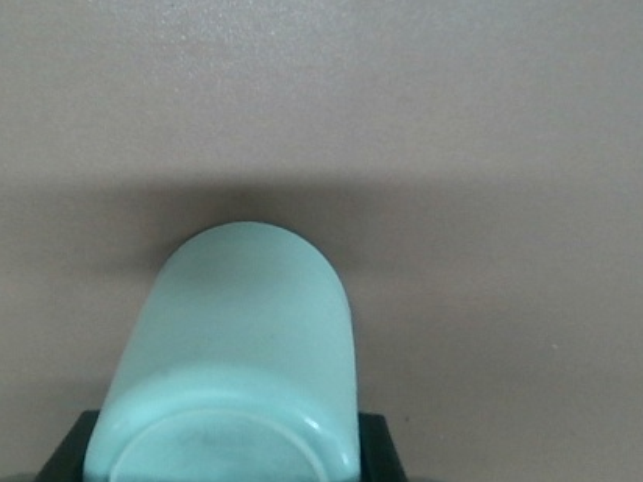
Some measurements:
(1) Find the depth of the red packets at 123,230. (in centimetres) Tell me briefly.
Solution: I can't find the red packets in this picture.
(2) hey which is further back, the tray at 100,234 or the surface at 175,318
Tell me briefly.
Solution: I don't see any tray in this image.
(3) Estimate depth: the surface at 425,425. (in centimetres) Tell me briefly.
Solution: It's roughly 20.9 centimetres from the lens.
